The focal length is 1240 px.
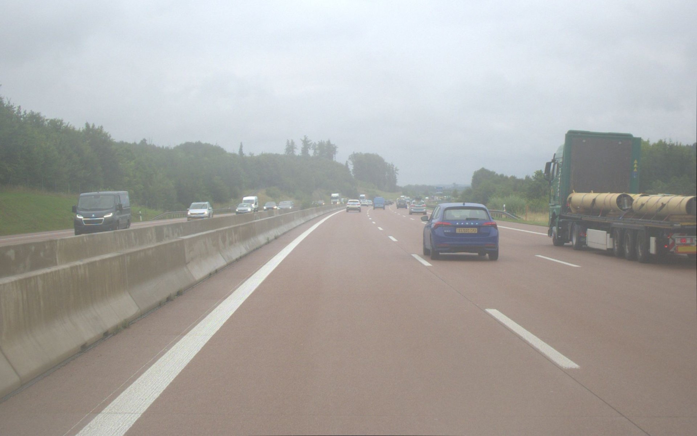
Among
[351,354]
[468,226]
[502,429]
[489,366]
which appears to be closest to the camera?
[502,429]

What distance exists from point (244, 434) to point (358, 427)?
780 mm

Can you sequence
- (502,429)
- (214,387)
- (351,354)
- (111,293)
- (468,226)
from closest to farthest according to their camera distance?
1. (502,429)
2. (214,387)
3. (351,354)
4. (111,293)
5. (468,226)

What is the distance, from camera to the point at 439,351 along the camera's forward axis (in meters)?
12.7

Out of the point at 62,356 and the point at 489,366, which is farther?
the point at 489,366

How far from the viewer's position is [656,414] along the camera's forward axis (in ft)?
29.6

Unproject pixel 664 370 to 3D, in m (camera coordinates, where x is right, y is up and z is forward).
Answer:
(2.94, -1.43, 11.50)

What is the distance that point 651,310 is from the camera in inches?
704

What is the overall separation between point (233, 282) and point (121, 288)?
816 centimetres

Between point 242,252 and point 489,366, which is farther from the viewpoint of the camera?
point 242,252

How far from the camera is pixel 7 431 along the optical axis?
8.07 metres

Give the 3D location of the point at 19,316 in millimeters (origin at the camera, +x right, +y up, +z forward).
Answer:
(-2640, -828, 10063)

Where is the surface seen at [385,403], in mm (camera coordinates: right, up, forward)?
(296, -1426, 9418)

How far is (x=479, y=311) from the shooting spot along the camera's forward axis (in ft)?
56.0

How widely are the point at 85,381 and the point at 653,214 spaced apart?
24414mm

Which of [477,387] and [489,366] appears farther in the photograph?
[489,366]

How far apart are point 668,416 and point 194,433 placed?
3397mm

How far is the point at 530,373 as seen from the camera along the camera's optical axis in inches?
438

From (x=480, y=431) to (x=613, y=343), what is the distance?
18.6 feet

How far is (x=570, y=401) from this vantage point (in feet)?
31.7

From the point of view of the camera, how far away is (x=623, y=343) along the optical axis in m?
13.6

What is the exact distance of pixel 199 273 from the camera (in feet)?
70.1

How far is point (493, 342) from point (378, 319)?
9.11 feet
